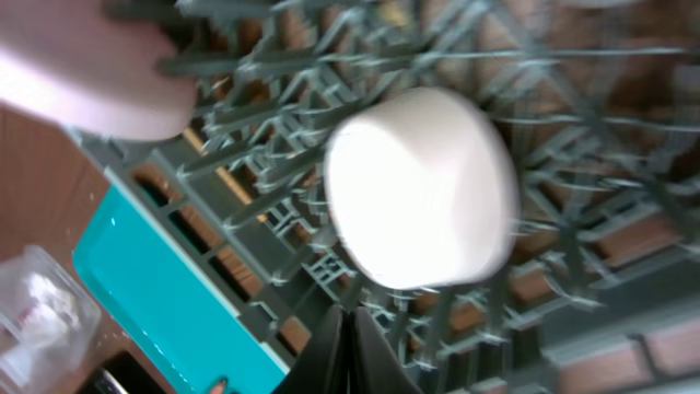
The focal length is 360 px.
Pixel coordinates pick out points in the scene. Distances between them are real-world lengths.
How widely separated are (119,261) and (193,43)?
0.389 m

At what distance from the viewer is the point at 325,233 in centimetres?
23.5

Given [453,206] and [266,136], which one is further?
[266,136]

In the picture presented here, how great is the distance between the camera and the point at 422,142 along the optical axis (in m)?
0.173

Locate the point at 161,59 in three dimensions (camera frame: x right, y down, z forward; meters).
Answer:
(-0.121, -0.089, 0.230)

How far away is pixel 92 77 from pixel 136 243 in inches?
14.09

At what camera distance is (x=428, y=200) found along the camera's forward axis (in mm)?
179

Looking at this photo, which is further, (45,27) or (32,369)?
(32,369)

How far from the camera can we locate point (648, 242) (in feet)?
0.752

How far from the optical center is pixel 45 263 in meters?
0.640

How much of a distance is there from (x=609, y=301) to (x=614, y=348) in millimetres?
34

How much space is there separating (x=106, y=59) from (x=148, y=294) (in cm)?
43.2

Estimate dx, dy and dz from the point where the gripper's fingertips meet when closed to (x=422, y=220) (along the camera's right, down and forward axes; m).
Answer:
(0.039, -0.022, 0.088)

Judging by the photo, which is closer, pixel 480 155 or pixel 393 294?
pixel 480 155

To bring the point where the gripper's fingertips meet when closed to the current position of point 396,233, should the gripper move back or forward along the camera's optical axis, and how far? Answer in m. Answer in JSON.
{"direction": "forward", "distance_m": 0.098}

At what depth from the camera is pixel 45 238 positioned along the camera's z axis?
618mm

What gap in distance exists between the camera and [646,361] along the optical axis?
18.8 cm

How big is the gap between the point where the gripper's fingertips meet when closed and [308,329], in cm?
23.8

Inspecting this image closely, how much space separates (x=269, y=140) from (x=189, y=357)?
428 millimetres

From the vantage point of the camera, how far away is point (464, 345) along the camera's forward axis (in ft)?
0.995

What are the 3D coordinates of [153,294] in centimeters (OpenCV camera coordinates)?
(-29.0, 14.9, 52.9)

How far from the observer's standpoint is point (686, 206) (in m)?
0.200

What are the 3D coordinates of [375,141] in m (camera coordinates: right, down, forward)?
(0.015, -0.028, 0.182)

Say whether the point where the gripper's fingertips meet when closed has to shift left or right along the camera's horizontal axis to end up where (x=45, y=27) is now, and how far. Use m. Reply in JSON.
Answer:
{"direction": "left", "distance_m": 0.165}

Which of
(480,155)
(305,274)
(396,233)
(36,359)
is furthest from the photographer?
(36,359)

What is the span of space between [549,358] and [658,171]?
0.132 metres

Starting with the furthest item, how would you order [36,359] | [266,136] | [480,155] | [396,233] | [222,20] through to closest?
[36,359] > [266,136] > [222,20] > [396,233] > [480,155]
